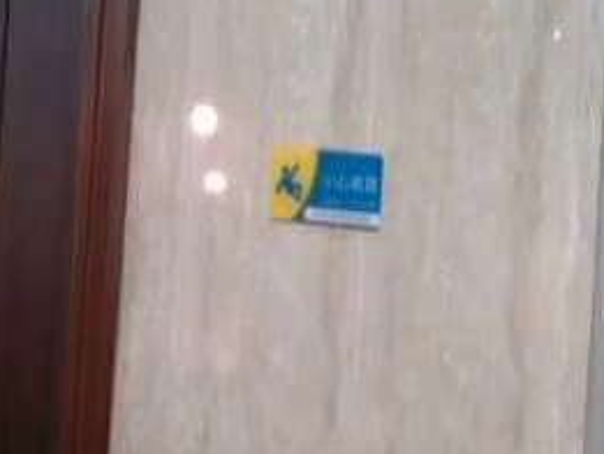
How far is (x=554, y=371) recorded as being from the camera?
0.835 metres

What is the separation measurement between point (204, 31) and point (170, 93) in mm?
64

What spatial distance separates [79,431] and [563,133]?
0.560m

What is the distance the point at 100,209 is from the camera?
0.790 metres

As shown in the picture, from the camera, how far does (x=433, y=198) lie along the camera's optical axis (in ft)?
2.770

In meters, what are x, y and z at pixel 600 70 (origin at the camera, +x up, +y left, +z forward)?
(0.118, -0.302, 0.880)

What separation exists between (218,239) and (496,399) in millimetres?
314

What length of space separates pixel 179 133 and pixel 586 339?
1.490 feet

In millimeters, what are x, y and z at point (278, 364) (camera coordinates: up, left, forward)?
(-110, 27, 804)

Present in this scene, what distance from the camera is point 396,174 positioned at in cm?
84.3

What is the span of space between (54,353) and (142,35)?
300 mm

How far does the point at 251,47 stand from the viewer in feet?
2.763

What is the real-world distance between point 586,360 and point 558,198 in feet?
0.424

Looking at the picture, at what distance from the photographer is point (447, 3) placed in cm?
87.0

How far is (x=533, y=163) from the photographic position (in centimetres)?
86.1

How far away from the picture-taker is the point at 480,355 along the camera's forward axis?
829 millimetres

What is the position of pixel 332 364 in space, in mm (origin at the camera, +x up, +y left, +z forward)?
(-110, -29, 810)

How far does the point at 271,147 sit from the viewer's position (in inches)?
32.77
